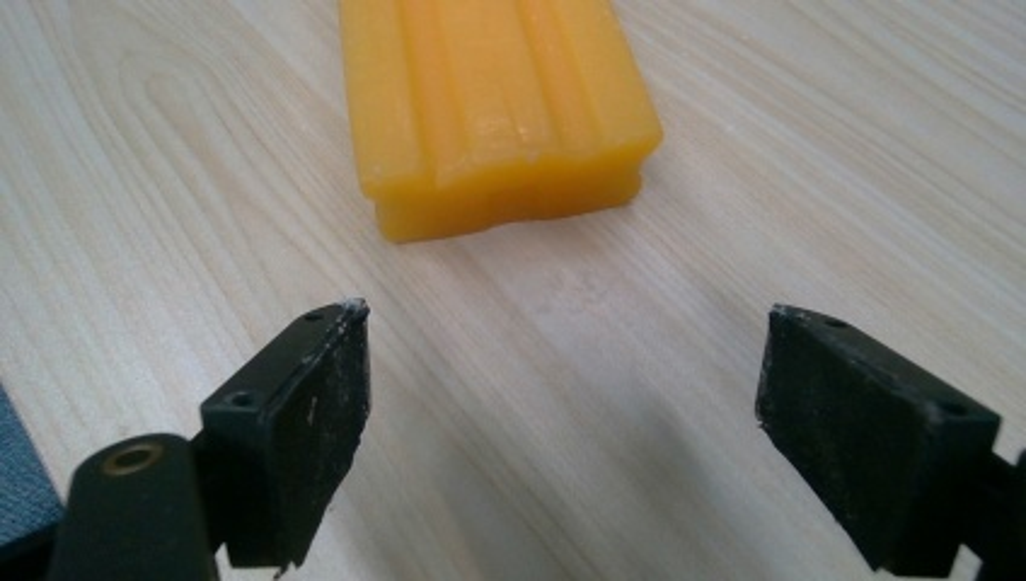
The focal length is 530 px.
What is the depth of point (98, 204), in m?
0.146
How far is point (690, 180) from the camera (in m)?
0.154
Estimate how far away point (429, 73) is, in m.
0.128
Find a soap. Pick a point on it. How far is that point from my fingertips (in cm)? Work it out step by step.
Where the fingertips would meet: at (553, 320), depth ≈ 11.2 cm
Soap: at (506, 131), depth ≈ 12.3 cm
Forward = object depth − fingertip depth = 12.3 − 11.2 = 1.1 cm
Right of the fingertips ≈ -1.0 cm
Down from the fingertips ≈ -4.3 cm
Distance = √(forward² + right² + down²) = √(1.1² + (-1.0)² + (-4.3)²) = 4.5 cm
